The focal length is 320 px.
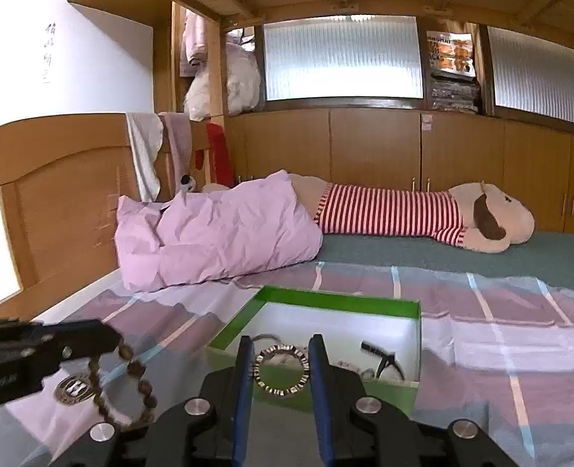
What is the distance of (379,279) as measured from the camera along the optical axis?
0.739 meters

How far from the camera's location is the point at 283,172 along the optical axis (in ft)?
3.297

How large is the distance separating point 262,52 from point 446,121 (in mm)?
875

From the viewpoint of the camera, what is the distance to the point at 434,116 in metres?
1.156

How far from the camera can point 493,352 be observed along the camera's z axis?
1.398 feet

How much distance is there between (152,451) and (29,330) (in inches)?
6.06

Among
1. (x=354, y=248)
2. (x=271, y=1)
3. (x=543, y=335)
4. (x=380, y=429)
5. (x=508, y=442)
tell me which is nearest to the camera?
(x=380, y=429)

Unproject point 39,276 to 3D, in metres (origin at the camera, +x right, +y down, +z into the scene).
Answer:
(-0.549, 0.081, 0.550)

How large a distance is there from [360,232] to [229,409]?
1053 millimetres

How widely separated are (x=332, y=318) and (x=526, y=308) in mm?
443

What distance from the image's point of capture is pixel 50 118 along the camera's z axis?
54.0cm

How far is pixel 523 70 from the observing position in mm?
993

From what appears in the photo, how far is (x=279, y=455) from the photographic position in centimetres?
29.2

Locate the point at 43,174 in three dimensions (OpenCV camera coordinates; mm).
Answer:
(-535, -145, 550)

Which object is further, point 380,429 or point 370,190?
point 370,190

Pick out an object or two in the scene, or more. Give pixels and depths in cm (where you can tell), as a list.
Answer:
- silver ring-shaped bracelet (281, 371)
- box (341, 301): 52.3 cm

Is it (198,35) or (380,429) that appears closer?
(380,429)

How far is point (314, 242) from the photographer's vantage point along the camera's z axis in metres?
0.855
